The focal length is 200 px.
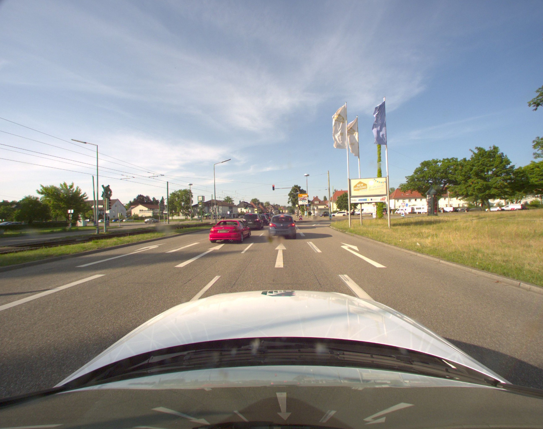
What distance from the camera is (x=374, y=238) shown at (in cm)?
1117

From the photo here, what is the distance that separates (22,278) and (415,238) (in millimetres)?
15159

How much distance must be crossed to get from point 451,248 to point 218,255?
877 centimetres

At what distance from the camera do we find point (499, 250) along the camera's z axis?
7.39 metres

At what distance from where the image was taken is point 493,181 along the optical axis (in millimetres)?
31792

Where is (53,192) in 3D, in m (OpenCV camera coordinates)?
(-49.29, -4.47, 45.04)

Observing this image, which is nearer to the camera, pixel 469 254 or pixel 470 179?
pixel 469 254

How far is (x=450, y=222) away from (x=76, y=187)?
2851 inches

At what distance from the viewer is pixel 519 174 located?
31.8 meters

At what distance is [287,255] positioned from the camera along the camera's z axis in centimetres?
737

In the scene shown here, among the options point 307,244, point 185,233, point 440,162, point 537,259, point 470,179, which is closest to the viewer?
point 537,259

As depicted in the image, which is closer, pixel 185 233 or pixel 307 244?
pixel 307 244

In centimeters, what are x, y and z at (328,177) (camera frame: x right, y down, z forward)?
(1071, -714, 4102)

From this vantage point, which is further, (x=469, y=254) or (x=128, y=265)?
(x=469, y=254)

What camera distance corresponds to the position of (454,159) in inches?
1910

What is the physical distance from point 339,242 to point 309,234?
155 inches

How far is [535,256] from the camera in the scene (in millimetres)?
6144

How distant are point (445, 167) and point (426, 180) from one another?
8.73 metres

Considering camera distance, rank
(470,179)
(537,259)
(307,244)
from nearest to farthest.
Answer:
(537,259)
(307,244)
(470,179)

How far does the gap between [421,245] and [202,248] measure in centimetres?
933

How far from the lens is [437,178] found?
1952 inches

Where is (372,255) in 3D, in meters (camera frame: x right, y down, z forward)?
(3.48, 1.48, 7.26)

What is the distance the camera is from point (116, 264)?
6329mm
